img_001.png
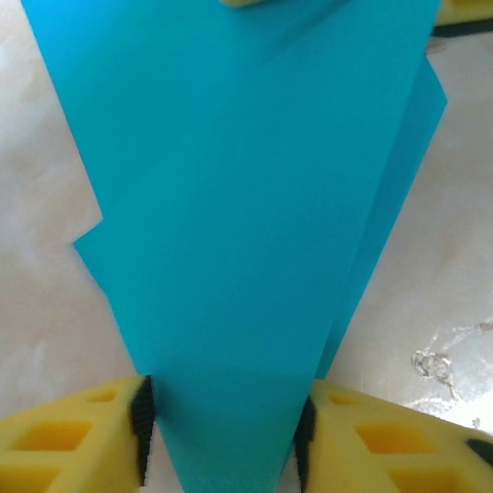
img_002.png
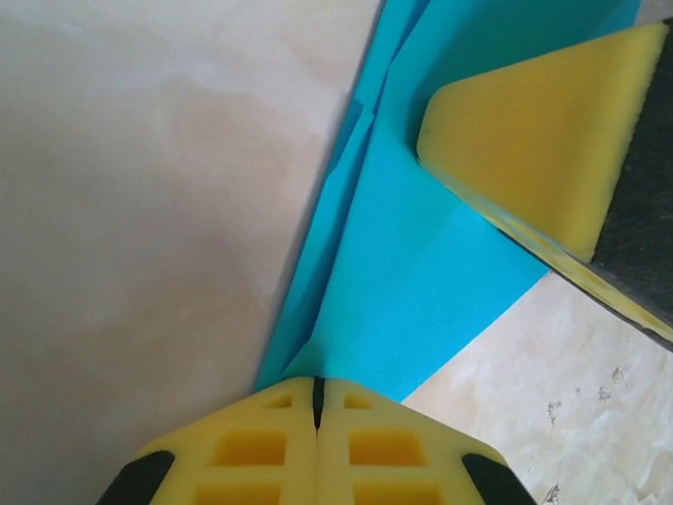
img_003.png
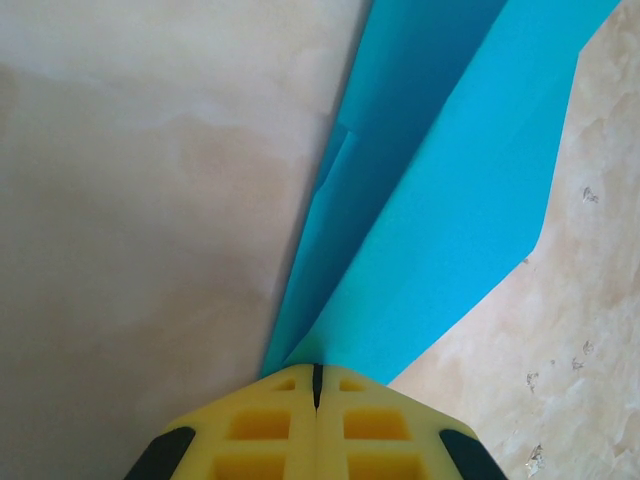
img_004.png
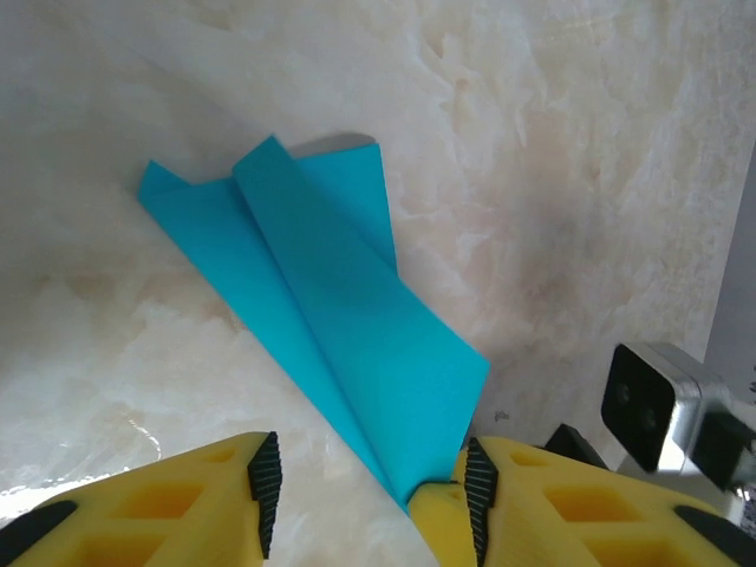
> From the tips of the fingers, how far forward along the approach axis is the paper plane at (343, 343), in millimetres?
60
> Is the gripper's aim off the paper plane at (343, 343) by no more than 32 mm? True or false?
True.
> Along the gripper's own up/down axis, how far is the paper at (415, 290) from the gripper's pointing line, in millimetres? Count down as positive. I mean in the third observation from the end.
-14
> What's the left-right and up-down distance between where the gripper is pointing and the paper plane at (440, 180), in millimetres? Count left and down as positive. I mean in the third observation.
(-30, -43)
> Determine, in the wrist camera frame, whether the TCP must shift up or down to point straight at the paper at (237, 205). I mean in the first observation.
up
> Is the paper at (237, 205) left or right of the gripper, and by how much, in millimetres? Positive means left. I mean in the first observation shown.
-3
